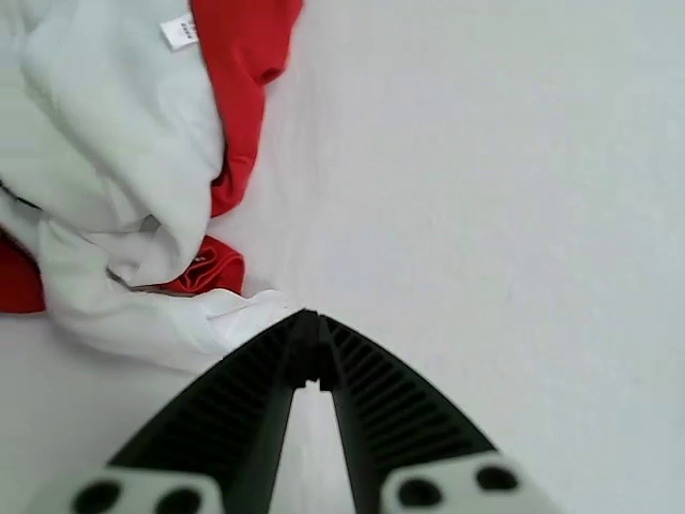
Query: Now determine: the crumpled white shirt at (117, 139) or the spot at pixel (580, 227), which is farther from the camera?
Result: the spot at pixel (580, 227)
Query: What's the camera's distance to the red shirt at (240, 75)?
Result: 9.1 inches
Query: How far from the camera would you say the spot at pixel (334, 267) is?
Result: 10.5 inches
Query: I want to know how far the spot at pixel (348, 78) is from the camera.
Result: 10.4 inches
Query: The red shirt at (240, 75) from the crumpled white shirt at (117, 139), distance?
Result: 2.5 inches
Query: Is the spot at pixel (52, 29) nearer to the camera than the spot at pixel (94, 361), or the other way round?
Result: the spot at pixel (52, 29)
